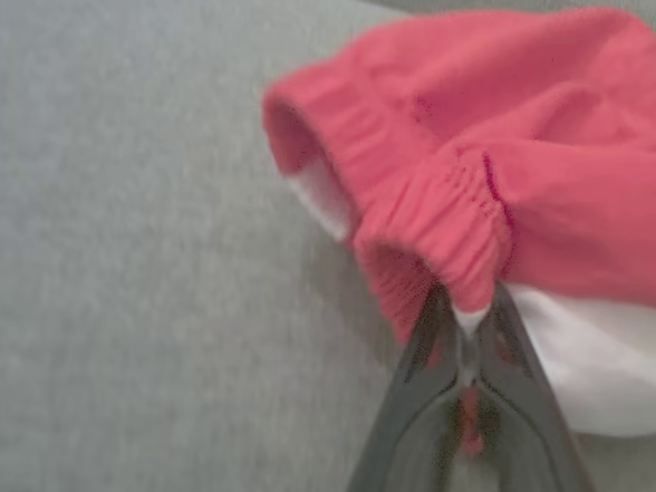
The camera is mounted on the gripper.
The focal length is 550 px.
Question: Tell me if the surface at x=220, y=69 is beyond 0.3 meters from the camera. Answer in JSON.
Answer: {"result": false}

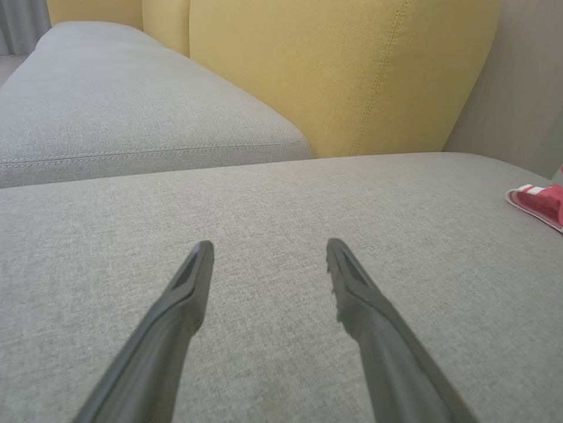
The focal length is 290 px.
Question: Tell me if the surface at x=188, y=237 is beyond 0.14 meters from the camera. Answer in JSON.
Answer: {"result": true}

